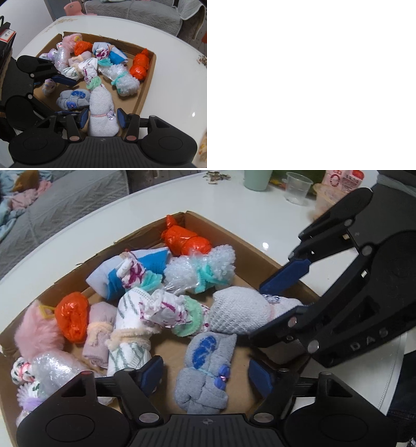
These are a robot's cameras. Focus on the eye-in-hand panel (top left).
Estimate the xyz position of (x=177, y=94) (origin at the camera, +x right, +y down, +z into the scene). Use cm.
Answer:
(16.6, 1.0, 17.1)

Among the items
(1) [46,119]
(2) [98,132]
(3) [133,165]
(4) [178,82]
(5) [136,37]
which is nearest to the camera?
(3) [133,165]

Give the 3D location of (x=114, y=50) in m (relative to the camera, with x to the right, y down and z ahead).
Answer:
(0.022, -0.083, 0.191)

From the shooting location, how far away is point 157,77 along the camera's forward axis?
204 millimetres

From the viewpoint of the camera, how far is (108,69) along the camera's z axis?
17.6 centimetres

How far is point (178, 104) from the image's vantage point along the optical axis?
0.160 meters

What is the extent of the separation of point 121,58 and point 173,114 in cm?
16.0

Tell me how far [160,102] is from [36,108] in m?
0.219

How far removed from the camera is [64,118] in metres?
0.088

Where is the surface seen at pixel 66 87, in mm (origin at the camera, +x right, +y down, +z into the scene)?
(-88, -6, 208)

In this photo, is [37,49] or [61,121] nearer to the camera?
[61,121]

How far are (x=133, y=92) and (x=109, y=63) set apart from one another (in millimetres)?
72

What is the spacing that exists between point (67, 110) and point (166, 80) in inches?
8.96

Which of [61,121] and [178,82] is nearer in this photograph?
[61,121]

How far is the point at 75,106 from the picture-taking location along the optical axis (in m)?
0.163

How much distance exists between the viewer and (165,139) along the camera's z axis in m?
0.048

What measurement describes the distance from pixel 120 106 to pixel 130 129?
109 millimetres

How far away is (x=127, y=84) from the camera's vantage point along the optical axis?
0.152 metres

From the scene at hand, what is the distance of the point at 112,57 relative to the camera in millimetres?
185

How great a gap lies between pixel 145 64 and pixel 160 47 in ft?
0.500

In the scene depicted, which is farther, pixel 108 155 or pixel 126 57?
pixel 126 57

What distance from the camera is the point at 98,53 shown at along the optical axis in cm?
18.3

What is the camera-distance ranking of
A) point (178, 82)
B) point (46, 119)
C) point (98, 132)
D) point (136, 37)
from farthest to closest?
1. point (136, 37)
2. point (178, 82)
3. point (98, 132)
4. point (46, 119)
